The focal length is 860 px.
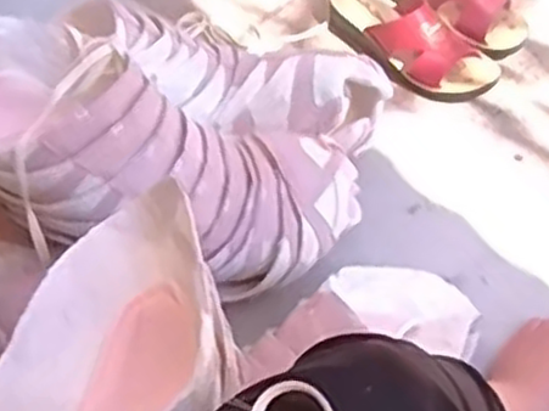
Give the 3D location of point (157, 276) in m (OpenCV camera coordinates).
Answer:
(-0.076, 0.046, 0.573)

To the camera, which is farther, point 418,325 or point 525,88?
point 525,88

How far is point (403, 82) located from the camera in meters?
0.977

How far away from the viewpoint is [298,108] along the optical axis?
2.742 feet

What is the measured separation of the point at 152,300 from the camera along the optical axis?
1.835ft

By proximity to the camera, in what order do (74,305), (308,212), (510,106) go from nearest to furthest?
(74,305), (308,212), (510,106)

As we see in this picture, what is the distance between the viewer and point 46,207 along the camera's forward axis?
0.696 metres

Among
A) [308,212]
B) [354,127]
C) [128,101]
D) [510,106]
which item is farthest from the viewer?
[510,106]

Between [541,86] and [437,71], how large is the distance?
13.7cm

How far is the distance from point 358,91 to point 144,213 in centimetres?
37.0

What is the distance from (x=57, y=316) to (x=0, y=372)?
0.168 ft

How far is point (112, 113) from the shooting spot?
27.29 inches

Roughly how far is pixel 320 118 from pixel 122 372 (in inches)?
14.68

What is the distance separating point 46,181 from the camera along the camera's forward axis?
2.257ft

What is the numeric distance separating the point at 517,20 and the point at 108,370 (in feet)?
2.305

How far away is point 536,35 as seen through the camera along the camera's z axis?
1.066 meters

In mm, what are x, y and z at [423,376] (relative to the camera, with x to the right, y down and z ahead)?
(72, 83, 416)

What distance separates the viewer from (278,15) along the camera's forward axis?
107.1cm

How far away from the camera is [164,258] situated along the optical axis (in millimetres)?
571

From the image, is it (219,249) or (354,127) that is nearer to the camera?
(219,249)

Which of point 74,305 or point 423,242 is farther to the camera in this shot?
point 423,242

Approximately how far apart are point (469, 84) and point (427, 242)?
0.674 ft

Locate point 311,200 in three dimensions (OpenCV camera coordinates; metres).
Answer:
(0.033, -0.005, 0.778)
